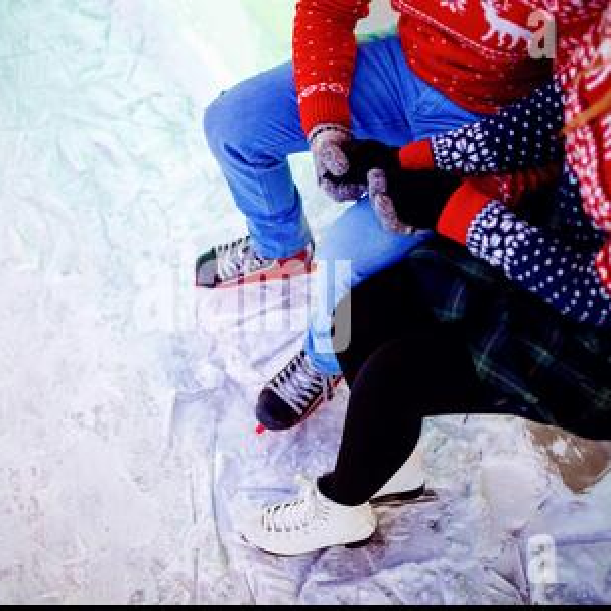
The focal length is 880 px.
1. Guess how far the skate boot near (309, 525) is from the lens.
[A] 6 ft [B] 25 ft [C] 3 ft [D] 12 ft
A
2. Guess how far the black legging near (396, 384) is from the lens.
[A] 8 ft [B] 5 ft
B
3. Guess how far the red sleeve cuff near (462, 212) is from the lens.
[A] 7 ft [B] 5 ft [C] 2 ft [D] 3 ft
B
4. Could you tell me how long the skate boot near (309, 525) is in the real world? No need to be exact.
1 ft
